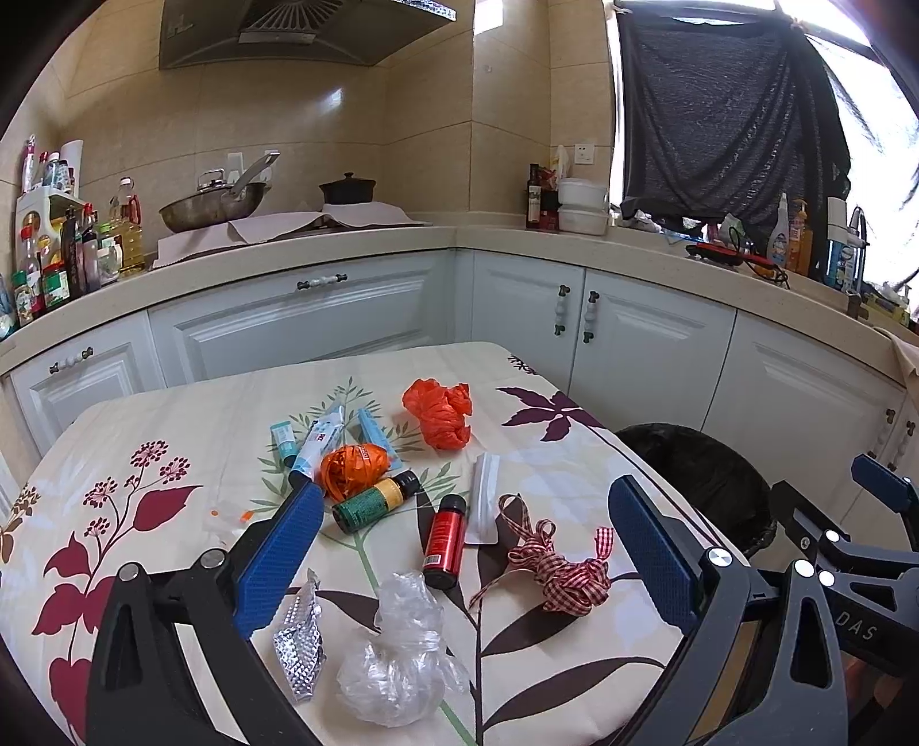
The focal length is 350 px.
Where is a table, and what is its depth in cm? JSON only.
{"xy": [575, 649], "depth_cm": 15.4}
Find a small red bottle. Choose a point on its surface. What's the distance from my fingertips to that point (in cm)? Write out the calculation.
Where the fingertips would meet: pixel (463, 477), depth ≈ 13.1 cm
Small red bottle: pixel (446, 537), depth ≈ 20.9 cm
Forward = object depth - fingertip depth = 20.9 - 13.1 = 7.8 cm
Right of the fingertips ≈ -1.2 cm
Down from the fingertips ≈ 6.1 cm
Straight-line distance = √(forward² + right² + down²) = √(7.8² + (-1.2)² + 6.1²) = 10.0 cm
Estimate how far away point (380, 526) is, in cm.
24.0
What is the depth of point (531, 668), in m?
0.146
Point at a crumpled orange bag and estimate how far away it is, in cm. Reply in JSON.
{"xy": [440, 414], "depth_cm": 31.2}
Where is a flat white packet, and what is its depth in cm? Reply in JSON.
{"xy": [484, 500], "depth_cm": 25.5}
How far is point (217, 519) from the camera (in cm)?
22.1
